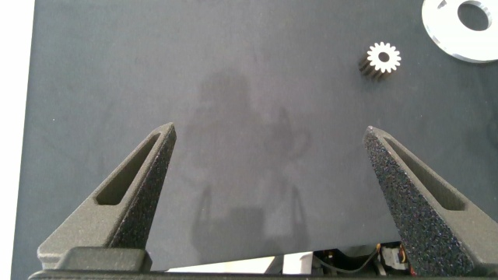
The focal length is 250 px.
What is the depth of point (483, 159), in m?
0.320
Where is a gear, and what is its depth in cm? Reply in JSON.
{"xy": [379, 63], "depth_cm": 31.5}
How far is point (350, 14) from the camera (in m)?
0.361
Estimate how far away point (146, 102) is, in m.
0.322
